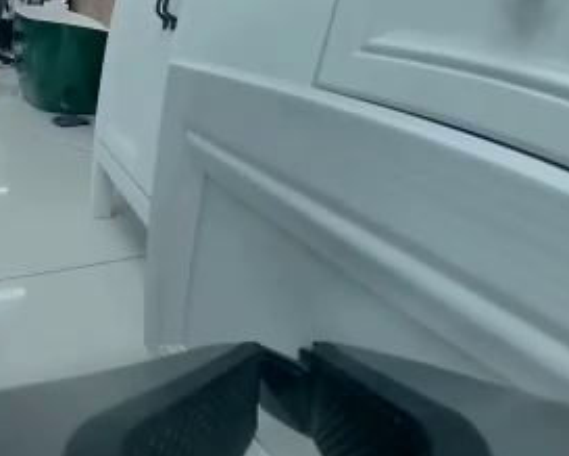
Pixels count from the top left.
[request] So how far away from us is the point at x=105, y=92 in this picture? (in centimeters) Answer in JSON.
[reply] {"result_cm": 60.2}
[request] So how far away from us is the point at x=121, y=128 in this picture? (in centimeters) Answer in JSON.
[reply] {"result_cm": 53.6}
[request] So how far away from us is the point at x=311, y=23 in this picture? (in centimeters) Answer in JSON.
[reply] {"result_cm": 21.6}
[request] So how far away from us is the point at x=38, y=21 in this picture? (in centimeters) Answer in JSON.
[reply] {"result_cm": 120.4}
[request] So how far away from us is the point at x=80, y=338 in this picture? (in centimeters) Answer in JSON.
[reply] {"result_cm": 44.6}
